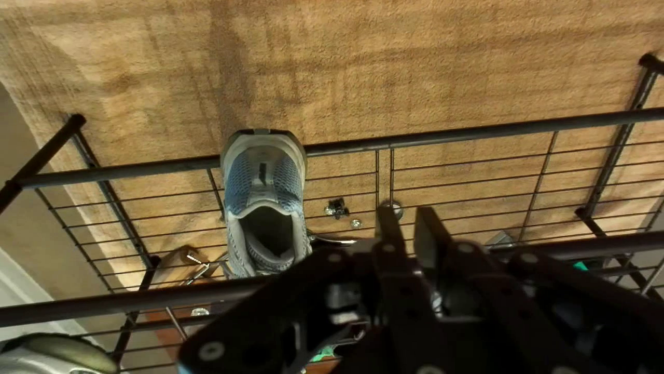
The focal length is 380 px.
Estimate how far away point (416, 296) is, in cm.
9.4
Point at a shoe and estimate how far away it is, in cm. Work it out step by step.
Position in the image: (263, 159)
Endpoints: (224, 204), (302, 200)
Span in pixels = √((302 − 224)² + (204 − 200)²) = 78 px
Physical span ≈ 6.9 cm
Depth = focal length × physical span ÷ span in pixels = 380 × 6.9 ÷ 78 = 33.6 cm
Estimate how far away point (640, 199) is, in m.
0.678
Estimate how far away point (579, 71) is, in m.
0.518
